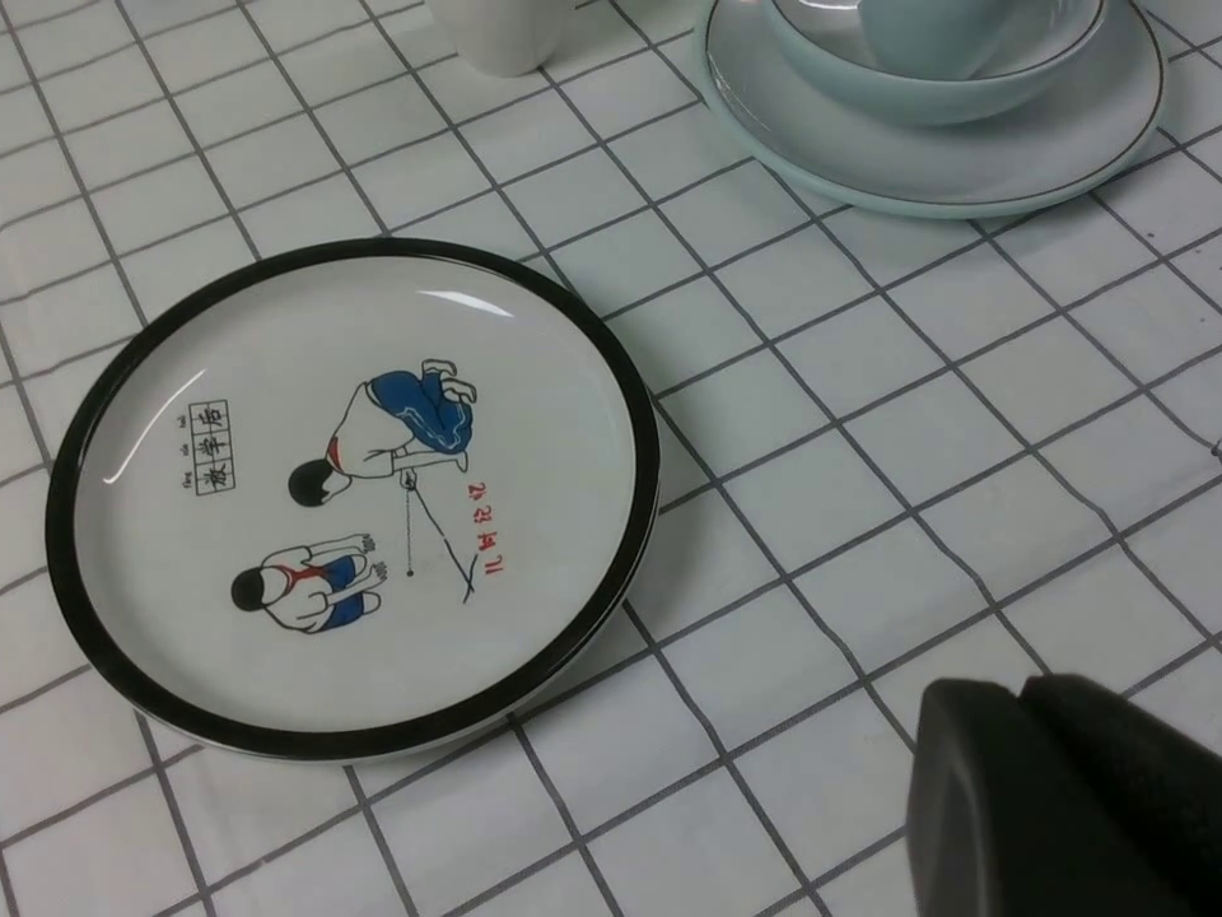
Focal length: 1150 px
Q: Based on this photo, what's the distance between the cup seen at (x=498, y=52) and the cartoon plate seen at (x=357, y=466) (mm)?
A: 202 millimetres
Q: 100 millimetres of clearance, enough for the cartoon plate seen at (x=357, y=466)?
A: No
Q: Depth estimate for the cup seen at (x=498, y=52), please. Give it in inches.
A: 18.7 inches
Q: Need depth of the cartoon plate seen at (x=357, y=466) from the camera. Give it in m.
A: 0.377 metres
